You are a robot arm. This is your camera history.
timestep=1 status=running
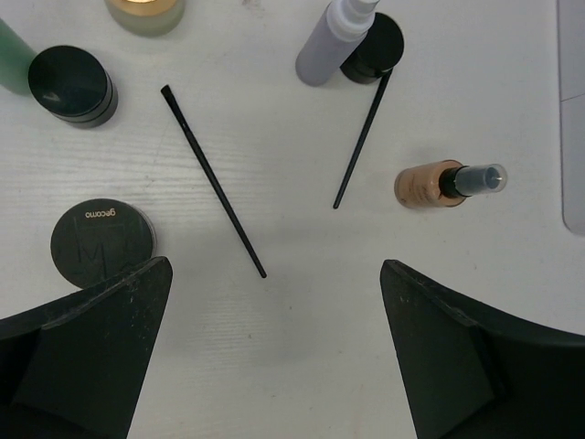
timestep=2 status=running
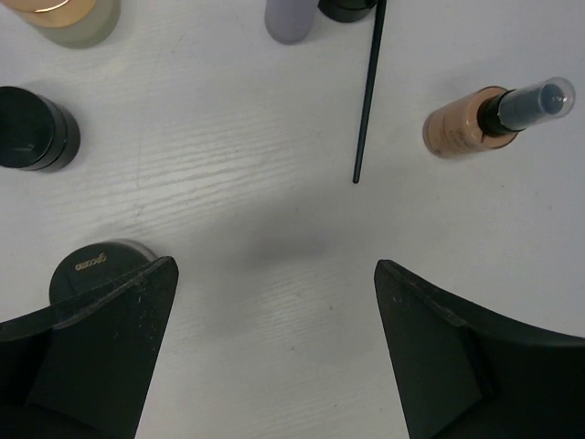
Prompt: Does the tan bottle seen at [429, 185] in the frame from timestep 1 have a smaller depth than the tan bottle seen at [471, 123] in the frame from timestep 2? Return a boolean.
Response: false

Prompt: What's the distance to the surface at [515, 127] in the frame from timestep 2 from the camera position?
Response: 18.3cm

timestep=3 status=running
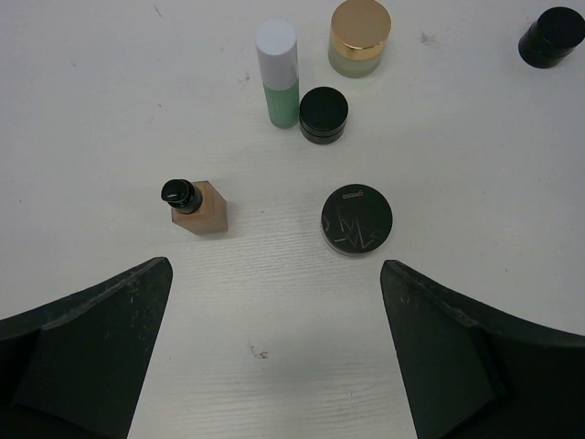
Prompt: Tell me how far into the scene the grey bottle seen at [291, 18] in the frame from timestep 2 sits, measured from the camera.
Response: 20.5cm

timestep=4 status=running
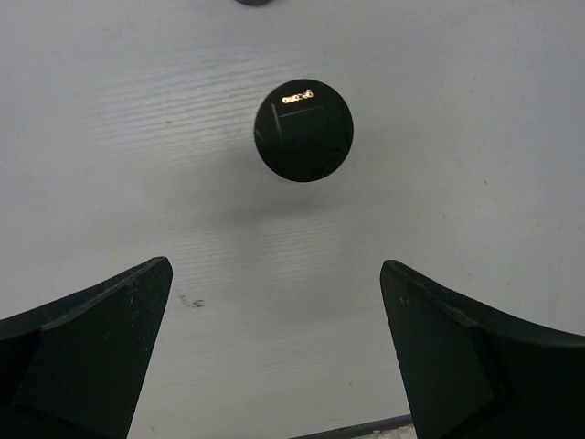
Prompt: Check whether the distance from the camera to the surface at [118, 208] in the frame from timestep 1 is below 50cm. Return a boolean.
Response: true

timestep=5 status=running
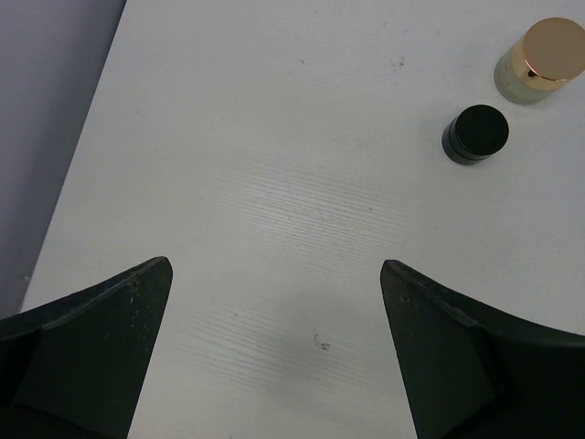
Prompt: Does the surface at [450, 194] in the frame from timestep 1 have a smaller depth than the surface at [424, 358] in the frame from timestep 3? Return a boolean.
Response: false

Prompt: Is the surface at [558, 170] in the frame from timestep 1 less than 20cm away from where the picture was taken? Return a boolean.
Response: false

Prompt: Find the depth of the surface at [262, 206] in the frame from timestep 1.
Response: 28.3cm

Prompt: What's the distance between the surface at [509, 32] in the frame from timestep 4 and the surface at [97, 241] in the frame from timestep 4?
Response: 31.7cm

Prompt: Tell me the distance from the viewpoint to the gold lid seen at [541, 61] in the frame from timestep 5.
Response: 28.6cm

